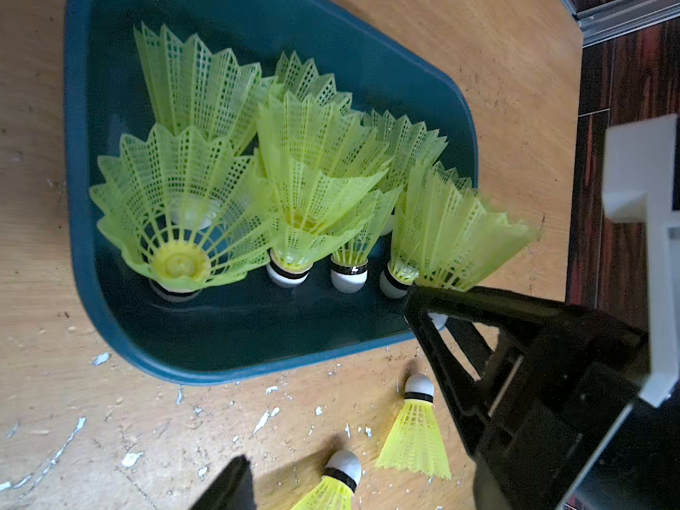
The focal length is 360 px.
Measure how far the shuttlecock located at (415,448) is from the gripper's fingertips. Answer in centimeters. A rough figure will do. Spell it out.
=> Twenty-two centimetres.
